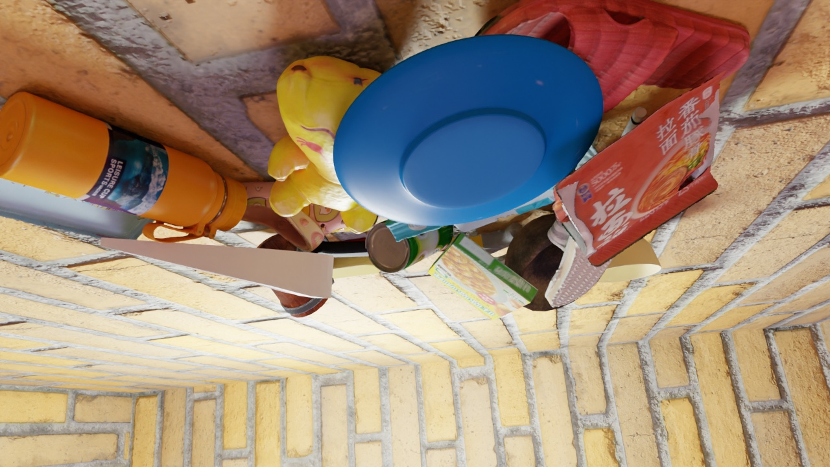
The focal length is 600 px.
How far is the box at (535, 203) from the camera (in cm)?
67.8
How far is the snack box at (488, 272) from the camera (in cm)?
87.4
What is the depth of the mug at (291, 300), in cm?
89.8
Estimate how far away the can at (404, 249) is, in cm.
78.0
